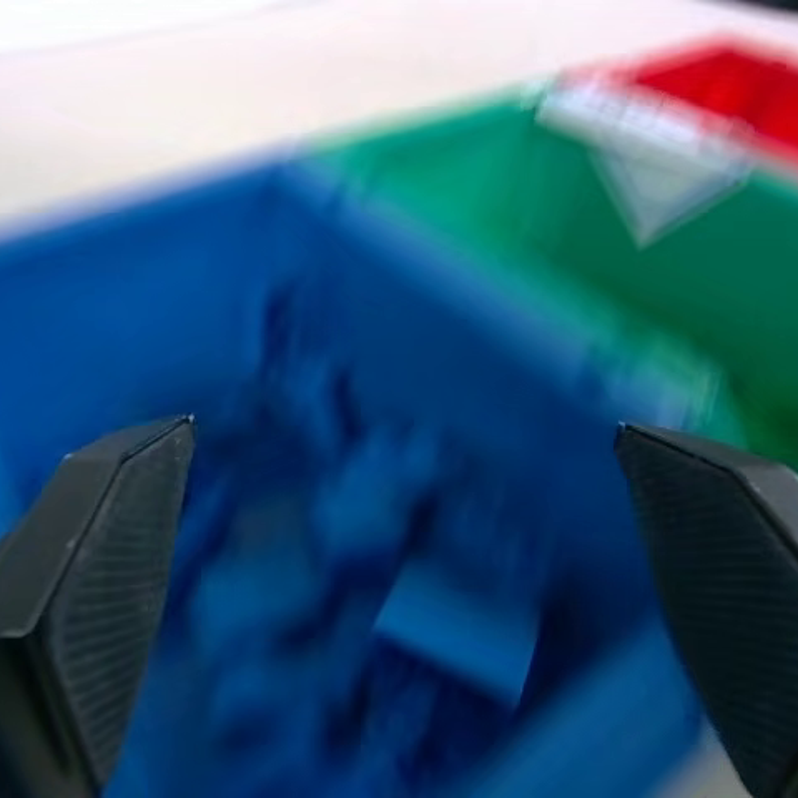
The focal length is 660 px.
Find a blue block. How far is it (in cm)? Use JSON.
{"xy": [472, 639], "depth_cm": 14.8}
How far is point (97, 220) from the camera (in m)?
0.166
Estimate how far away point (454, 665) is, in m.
0.145
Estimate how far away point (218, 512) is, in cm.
18.8
